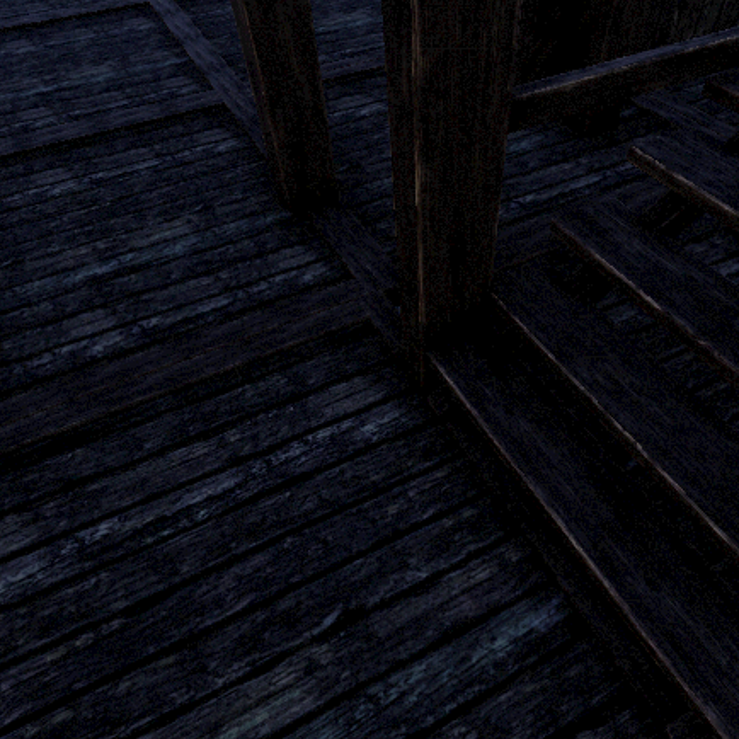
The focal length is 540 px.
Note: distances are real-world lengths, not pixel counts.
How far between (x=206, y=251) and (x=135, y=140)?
1.73m

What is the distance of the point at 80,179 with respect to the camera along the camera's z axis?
14.4ft

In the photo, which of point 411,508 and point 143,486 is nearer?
point 411,508

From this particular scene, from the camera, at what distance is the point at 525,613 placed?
74.6 inches

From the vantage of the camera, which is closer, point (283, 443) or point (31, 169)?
point (283, 443)

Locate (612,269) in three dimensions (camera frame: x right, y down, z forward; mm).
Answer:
(954, -376, 2119)

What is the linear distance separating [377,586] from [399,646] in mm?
243

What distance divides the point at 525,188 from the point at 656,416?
2.48m

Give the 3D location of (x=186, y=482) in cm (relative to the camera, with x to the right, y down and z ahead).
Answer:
(-81, 52, 247)

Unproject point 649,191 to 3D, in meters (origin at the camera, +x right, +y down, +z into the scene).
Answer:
(1.89, -1.17, 3.69)

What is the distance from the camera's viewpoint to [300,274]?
342cm

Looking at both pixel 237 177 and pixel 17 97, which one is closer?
pixel 237 177

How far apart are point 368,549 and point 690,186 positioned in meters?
1.88

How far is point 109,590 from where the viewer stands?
7.02 ft

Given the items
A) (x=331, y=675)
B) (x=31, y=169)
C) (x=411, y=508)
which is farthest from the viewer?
(x=31, y=169)

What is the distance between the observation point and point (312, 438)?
2560mm

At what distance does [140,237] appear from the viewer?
12.5 ft

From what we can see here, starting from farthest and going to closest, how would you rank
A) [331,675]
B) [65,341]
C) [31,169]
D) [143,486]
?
[31,169] → [65,341] → [143,486] → [331,675]

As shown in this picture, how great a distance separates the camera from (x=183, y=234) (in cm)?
383

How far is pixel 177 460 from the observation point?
2545mm

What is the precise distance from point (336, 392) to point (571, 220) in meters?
1.33

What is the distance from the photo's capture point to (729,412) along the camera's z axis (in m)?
2.43

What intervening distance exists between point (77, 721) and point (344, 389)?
1.69m
